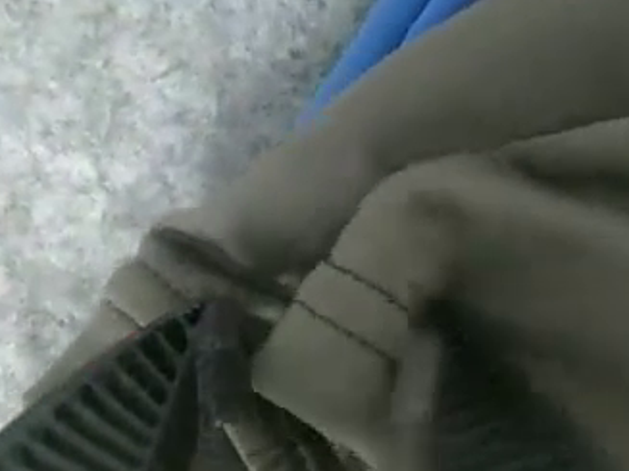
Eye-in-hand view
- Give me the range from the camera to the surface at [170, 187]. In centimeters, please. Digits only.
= 16.6
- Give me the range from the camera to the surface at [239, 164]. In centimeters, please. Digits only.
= 16.4
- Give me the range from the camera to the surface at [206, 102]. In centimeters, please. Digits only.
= 15.8
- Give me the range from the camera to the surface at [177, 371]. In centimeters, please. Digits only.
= 11.4
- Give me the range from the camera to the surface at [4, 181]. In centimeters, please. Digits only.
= 16.5
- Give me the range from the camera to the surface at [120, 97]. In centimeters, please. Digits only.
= 15.8
